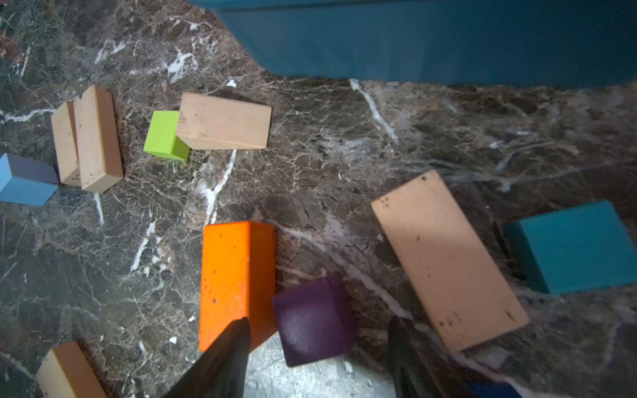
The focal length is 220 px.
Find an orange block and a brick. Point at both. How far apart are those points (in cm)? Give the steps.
Orange block: pixel (237, 263), depth ≈ 11.2 cm
Brick: pixel (98, 143), depth ≈ 18.4 cm
Difference in the image plane ≈ 15.9 cm
Depth difference = 18.4 - 11.2 = 7.2 cm
Straight-line distance = sqrt(difference in the image plane^2 + depth difference^2) = sqrt(15.9^2 + 7.2^2) = 17.5 cm
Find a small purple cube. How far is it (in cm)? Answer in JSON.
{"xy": [313, 310], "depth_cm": 9.8}
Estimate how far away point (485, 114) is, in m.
0.115
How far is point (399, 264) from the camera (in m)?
0.116
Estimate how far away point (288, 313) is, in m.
0.100
